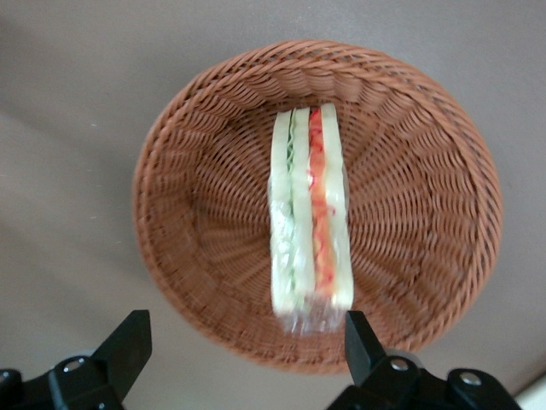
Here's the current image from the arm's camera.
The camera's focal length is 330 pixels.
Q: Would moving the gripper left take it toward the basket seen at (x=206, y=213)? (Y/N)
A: Y
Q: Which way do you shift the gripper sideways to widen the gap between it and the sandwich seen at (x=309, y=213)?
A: Left
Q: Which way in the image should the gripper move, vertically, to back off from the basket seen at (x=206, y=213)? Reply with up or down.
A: Down
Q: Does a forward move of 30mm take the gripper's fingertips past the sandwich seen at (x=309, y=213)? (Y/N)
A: N
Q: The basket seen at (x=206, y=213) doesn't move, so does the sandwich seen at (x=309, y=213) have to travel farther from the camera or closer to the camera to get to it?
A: Farther
